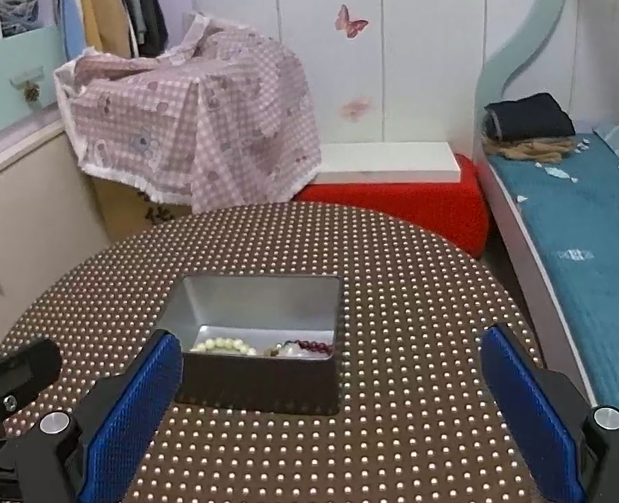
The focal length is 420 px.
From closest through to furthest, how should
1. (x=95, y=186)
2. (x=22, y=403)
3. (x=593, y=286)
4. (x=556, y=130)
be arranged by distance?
(x=22, y=403) → (x=593, y=286) → (x=95, y=186) → (x=556, y=130)

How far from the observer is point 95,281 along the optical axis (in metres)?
0.497

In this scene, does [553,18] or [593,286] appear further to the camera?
[553,18]

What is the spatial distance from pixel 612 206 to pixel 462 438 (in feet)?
3.747

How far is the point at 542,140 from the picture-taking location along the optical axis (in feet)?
4.298

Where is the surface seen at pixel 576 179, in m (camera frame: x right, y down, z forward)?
(0.887, -0.229, 1.192)

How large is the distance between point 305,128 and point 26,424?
136.2 cm

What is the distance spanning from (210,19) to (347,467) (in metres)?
1.577

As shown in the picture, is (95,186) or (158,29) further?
(158,29)

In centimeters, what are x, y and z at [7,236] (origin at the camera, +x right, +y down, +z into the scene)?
(-74.2, -2.5, 84.6)

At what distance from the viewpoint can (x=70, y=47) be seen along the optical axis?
3.458ft

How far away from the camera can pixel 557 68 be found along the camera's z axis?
4.512 feet

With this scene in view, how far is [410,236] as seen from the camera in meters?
0.517

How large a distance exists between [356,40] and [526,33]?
2.228 feet

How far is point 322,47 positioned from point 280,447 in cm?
155.4

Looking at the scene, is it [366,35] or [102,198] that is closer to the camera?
[102,198]

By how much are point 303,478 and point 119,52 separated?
1.387 m

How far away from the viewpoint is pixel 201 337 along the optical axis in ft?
1.321

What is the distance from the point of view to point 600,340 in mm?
665

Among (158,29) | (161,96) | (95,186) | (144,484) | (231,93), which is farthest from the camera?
(158,29)

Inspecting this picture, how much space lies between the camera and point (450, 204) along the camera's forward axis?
1.428 metres

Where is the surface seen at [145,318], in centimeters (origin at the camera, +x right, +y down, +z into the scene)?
(-17.8, 7.5, 43.3)

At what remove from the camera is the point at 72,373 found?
0.365 meters
